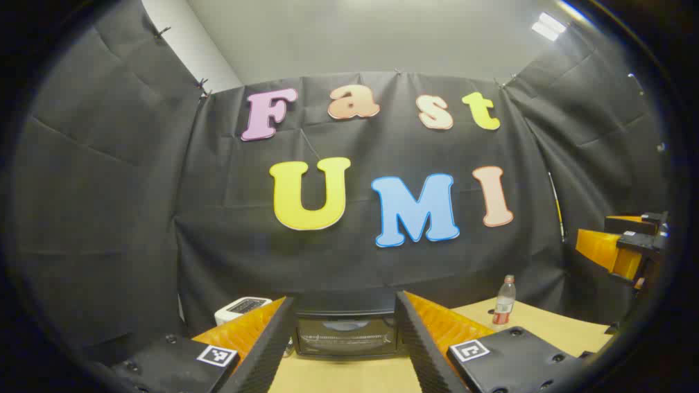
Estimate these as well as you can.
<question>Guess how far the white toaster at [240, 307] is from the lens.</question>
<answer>The depth is 22 inches.</answer>
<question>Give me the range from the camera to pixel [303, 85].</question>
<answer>46 inches.</answer>
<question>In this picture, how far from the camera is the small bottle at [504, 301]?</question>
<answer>Somewhere near 19 inches.</answer>
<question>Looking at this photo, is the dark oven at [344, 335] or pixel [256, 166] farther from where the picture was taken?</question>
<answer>Pixel [256, 166], I'd say.</answer>
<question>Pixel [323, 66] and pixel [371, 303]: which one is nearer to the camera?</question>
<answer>Pixel [371, 303] is closer.</answer>
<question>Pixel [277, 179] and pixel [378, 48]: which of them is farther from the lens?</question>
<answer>Pixel [378, 48] is deeper.</answer>
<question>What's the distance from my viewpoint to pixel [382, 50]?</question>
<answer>The depth is 78 inches.</answer>
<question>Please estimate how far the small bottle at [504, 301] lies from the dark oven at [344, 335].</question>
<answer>I'd say 19 inches.</answer>
